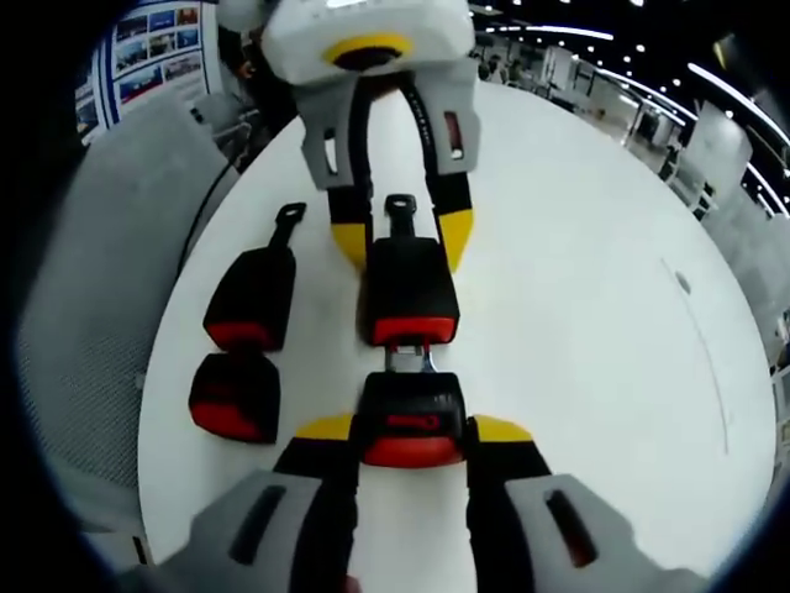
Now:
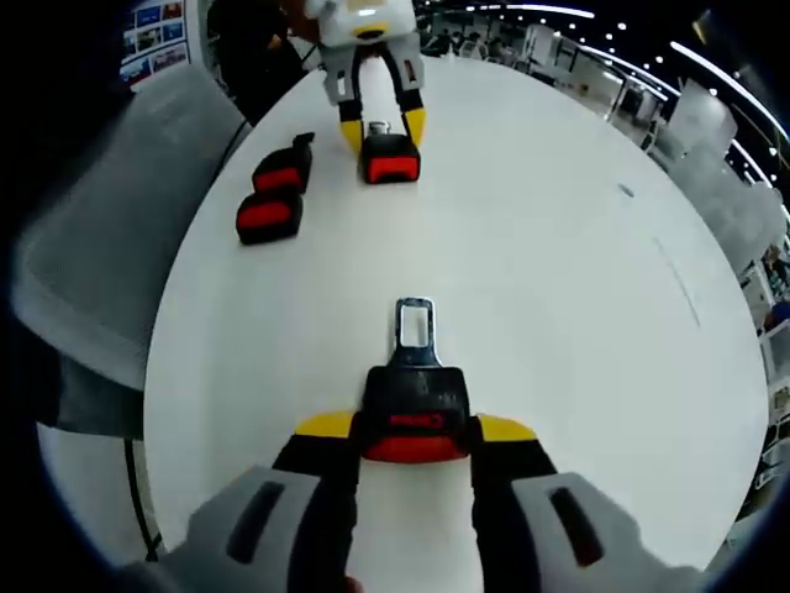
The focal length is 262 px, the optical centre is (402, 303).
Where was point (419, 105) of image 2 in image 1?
[464, 204]
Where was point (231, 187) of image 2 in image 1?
[195, 294]
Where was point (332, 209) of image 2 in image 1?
[321, 391]
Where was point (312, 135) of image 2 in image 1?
[303, 209]
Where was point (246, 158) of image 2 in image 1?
[218, 238]
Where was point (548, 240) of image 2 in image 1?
[609, 424]
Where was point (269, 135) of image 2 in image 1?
[253, 196]
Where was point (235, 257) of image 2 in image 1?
[201, 440]
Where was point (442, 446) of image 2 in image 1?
moved
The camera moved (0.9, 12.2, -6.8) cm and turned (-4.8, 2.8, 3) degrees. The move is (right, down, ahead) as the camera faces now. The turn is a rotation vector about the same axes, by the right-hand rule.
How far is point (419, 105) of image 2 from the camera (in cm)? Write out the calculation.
Match in image 1: (464, 204)
Lens distortion: too large to triangulate
Depth by eye ≈ 20.3 cm
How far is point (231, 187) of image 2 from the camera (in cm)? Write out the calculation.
Match in image 1: (195, 294)
Lens distortion: too large to triangulate
Depth by eye ≈ 23.3 cm
